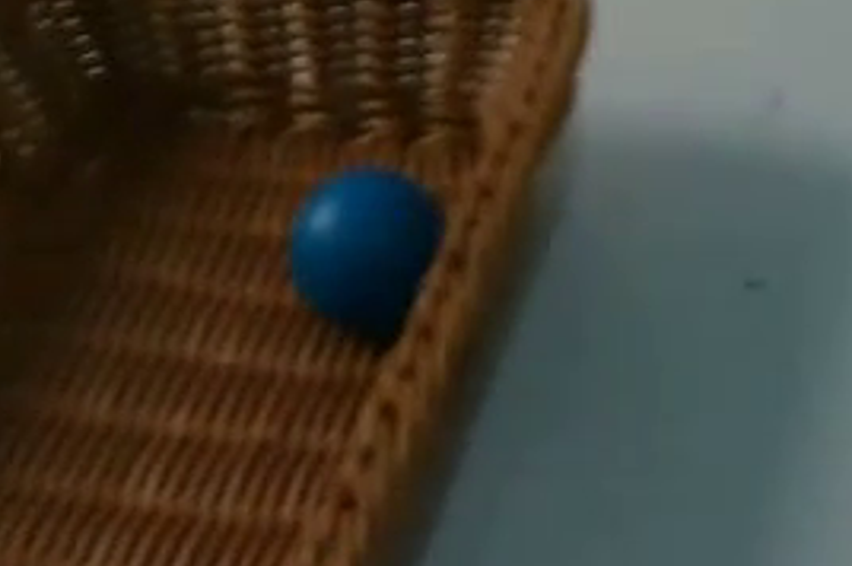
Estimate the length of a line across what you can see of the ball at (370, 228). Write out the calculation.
Actual size ≈ 4.5 cm
Opposite edges: (325, 320), (399, 172)
Apparent size = √((399 - 325)² + (320 - 172)²) = 165 px
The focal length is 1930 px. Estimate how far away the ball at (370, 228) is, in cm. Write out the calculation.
Depth = focal length × actual size / apparent size = 1930 × 4.5 / 165 = 52.6 cm
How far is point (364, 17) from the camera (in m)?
0.575
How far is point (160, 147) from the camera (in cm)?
59.9
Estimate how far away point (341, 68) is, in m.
0.587
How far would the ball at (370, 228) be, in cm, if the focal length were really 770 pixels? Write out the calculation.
Depth = focal length × actual size / apparent size = 770 × 4.5 / 165 = 21.0 cm
